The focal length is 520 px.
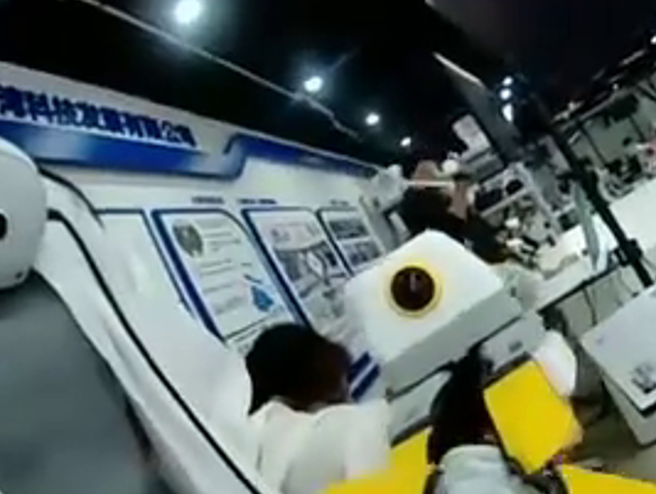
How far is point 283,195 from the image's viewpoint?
3.64m

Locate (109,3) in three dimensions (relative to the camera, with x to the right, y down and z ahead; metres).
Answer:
(-1.311, -1.267, 2.471)

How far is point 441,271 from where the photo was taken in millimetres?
248

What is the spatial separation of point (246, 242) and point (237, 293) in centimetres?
43.1

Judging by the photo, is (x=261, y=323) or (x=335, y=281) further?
(x=335, y=281)

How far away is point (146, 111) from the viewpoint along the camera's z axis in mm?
2789

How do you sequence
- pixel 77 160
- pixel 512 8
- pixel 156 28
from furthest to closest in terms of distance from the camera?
pixel 156 28
pixel 77 160
pixel 512 8

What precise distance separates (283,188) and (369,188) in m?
1.89

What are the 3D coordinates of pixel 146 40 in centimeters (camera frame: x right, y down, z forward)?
(-116.9, -117.6, 281.8)

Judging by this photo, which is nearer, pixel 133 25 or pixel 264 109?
pixel 133 25

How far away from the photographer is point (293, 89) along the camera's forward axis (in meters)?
4.24

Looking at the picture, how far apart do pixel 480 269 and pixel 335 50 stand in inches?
159.46

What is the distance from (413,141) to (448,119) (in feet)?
1.48

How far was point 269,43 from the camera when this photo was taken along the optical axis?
3.51m

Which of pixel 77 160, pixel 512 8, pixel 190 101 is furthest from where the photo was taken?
pixel 190 101

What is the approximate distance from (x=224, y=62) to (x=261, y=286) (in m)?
1.68

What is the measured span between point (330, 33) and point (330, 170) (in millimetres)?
1416

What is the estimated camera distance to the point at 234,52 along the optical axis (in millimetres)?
3414

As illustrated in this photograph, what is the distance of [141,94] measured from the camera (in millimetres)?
2845

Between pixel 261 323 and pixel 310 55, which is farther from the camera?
pixel 310 55

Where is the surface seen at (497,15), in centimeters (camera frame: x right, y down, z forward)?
(26.2, -39.1, 77.5)

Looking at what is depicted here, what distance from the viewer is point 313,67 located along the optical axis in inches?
159.91

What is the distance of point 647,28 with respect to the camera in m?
0.50
